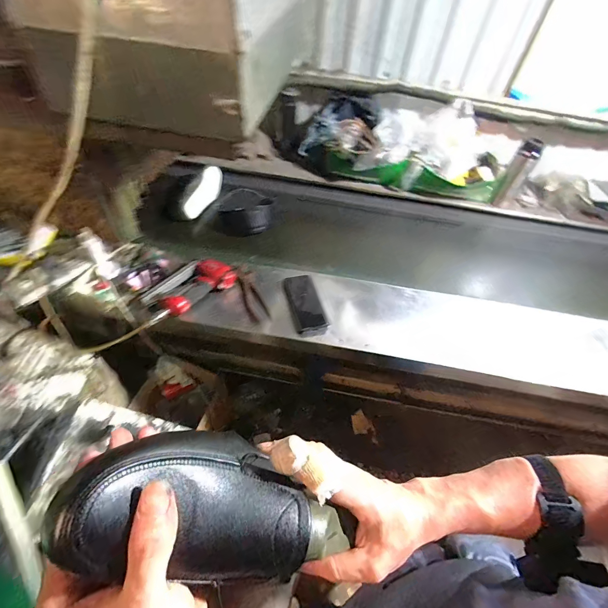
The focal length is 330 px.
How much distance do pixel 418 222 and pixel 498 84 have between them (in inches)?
18.79

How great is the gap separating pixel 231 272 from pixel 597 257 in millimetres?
1281

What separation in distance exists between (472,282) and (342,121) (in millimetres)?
793

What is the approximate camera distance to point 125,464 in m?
0.193

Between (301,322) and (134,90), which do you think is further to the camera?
(301,322)

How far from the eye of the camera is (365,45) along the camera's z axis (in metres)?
1.060

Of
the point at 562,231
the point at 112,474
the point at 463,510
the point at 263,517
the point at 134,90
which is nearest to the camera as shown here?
the point at 112,474

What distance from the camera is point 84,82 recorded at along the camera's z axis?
0.574 m

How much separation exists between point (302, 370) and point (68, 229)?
1.021 metres

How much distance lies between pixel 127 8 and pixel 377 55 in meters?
0.825

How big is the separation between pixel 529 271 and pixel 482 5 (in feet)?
2.885

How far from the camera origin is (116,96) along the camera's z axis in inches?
25.18

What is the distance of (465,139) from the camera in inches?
43.47

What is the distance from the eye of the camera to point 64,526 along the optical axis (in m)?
0.163

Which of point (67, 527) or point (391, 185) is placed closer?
point (67, 527)

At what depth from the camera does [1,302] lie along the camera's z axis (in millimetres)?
824

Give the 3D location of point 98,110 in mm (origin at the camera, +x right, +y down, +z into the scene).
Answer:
(-389, -367, 633)

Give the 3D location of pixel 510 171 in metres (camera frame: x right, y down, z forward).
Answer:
(0.712, -0.458, 1.153)

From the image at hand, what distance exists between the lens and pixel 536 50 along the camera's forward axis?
6.553 feet

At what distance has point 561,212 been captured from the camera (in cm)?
117.5

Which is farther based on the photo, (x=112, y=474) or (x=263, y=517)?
(x=263, y=517)

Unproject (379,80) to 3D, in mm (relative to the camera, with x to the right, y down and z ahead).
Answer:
(244, -722, 1079)

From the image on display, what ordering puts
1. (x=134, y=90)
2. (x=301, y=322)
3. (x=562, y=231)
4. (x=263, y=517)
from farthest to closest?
1. (x=562, y=231)
2. (x=301, y=322)
3. (x=134, y=90)
4. (x=263, y=517)
